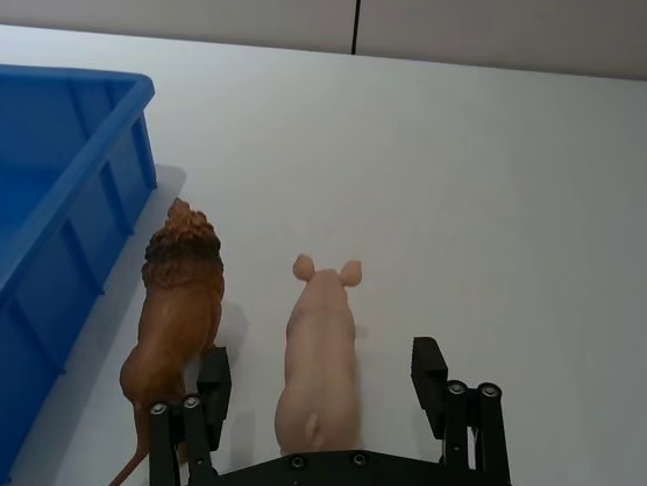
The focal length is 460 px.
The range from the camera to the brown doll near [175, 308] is 6.9 inches.
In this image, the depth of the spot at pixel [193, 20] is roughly 19.2 inches.
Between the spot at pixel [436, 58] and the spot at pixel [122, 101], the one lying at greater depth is the spot at pixel [436, 58].
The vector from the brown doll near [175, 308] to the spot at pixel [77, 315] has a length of 3.0 inches.
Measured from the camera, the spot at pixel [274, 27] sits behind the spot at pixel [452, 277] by 8.6 inches.
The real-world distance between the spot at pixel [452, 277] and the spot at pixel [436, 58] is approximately 12.4 inches.
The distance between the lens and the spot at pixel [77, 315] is 8.6 inches.
